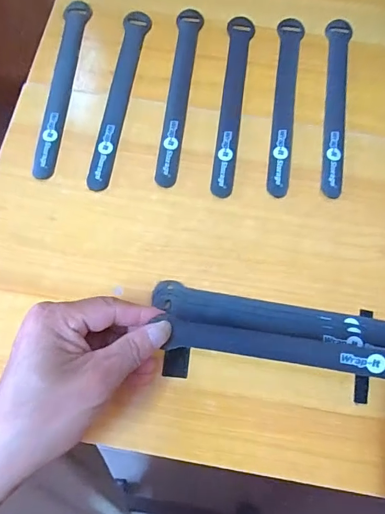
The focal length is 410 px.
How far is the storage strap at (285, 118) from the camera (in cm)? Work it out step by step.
Endpoints: (291, 19), (278, 198)
Real span ≈ 17.0 cm
Span in pixels = sqrt((291 - 278)^2 + (198 - 19)^2) = 179 px
Distance = focal length * real span / span in pixels = 410 * 17.0 / 179 = 38.9 cm
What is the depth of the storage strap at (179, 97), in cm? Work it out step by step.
Endpoints: (192, 8), (161, 187)
Real span ≈ 17.3 cm
Span in pixels = sqrt((192 - 161)^2 + (187 - 8)^2) = 182 px
Distance = focal length * real span / span in pixels = 410 * 17.3 / 182 = 39.0 cm
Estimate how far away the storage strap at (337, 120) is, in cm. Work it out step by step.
Endpoints: (339, 19), (334, 198)
Real span ≈ 17.1 cm
Span in pixels = sqrt((339 - 334)^2 + (198 - 19)^2) = 179 px
Distance = focal length * real span / span in pixels = 410 * 17.1 / 179 = 39.2 cm
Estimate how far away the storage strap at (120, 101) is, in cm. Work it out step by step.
Endpoints: (140, 12), (92, 190)
Real span ≈ 17.5 cm
Span in pixels = sqrt((140 - 92)^2 + (190 - 12)^2) = 184 px
Distance = focal length * real span / span in pixels = 410 * 17.5 / 184 = 39.0 cm
